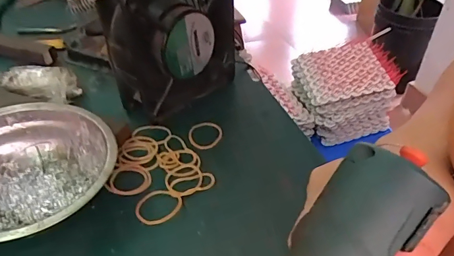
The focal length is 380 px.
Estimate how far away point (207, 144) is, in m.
0.354
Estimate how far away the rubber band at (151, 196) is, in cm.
29.2
